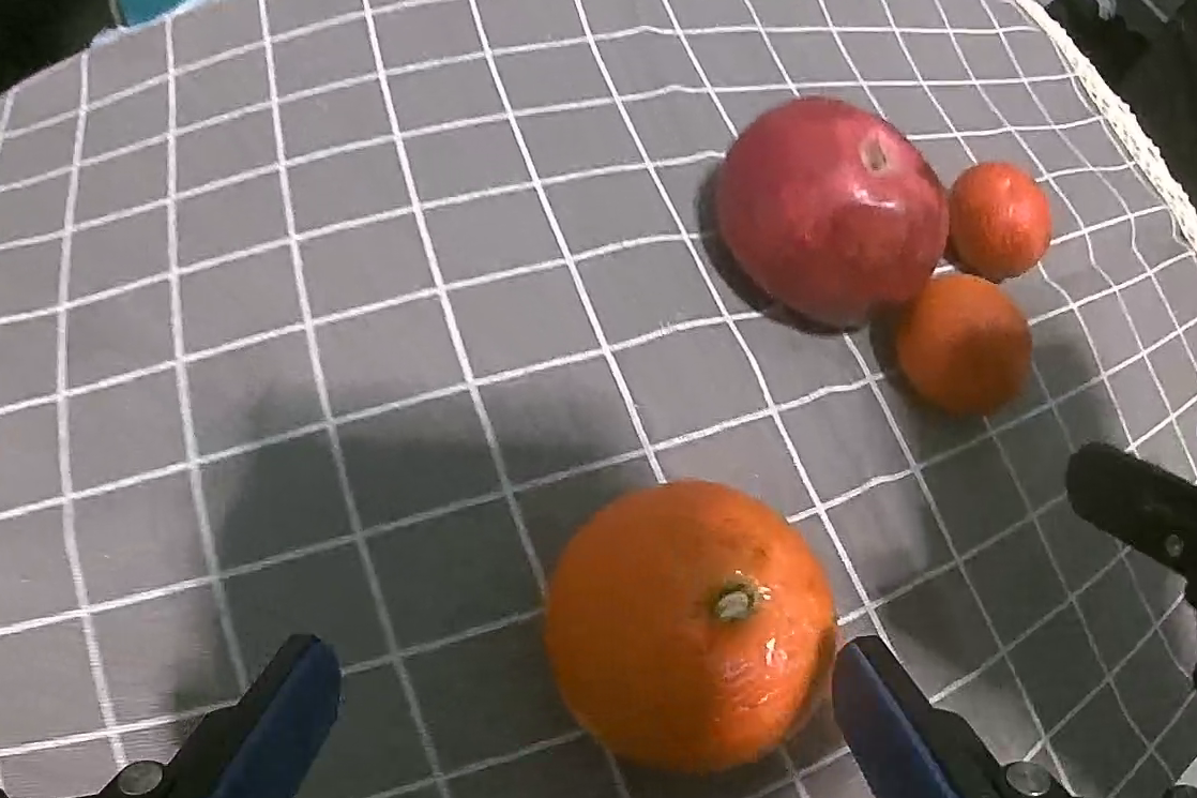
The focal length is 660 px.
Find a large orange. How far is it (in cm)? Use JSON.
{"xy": [691, 621], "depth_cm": 11.3}
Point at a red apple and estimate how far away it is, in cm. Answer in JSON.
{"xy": [833, 210], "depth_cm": 15.7}
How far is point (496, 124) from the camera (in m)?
0.207
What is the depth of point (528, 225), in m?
0.199
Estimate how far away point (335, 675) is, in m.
0.106
